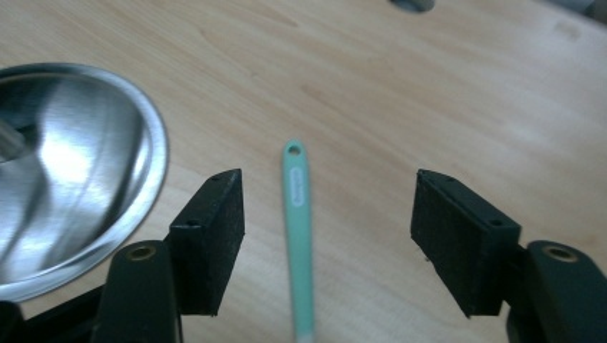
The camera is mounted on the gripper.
The z-distance from the camera to the mint-green handle located at 299,236 is seventeen centimetres.
Depth comparison of point 291,210 and point 405,75: the farther is point 405,75.
From the lens, the desk located at 430,86 is about twenty-four centimetres away.
The depth at point 112,249 is sixteen centimetres.
The range from the camera to point 378,132 is twenty-one centimetres.
Relative to the camera, point 438,83 sits at a depth of twenty-four centimetres.
The distance separating the mint-green handle located at 299,236 and the desk located at 430,86 is roughly sixteen centimetres.
